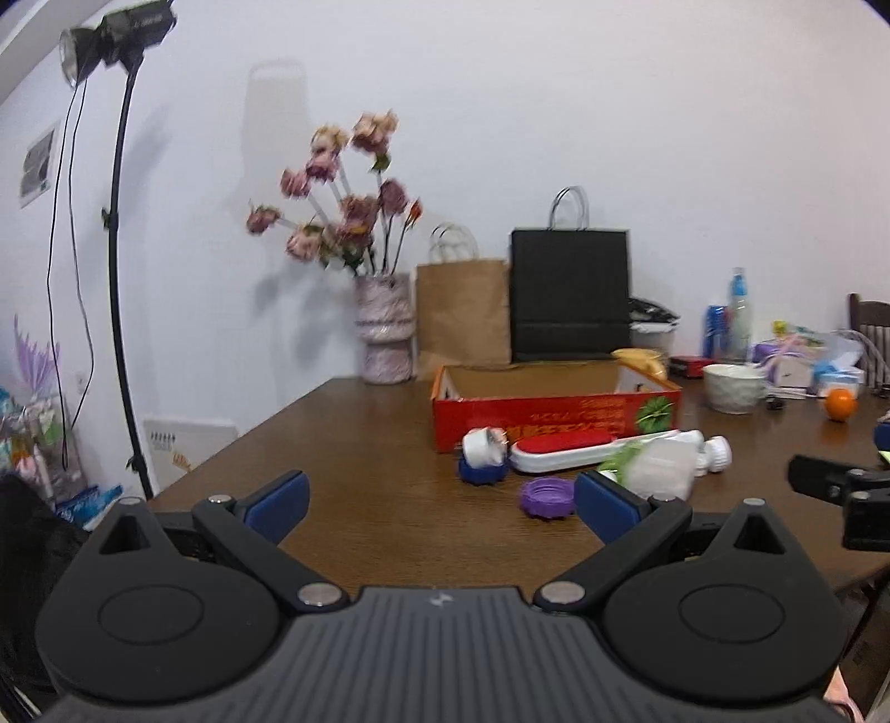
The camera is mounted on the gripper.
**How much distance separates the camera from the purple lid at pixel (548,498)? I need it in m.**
0.345

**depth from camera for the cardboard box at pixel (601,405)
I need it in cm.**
48.4

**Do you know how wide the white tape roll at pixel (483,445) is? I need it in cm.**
3.9

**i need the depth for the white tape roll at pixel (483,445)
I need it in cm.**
40.7

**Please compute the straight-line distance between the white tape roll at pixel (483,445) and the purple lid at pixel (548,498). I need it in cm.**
8.9

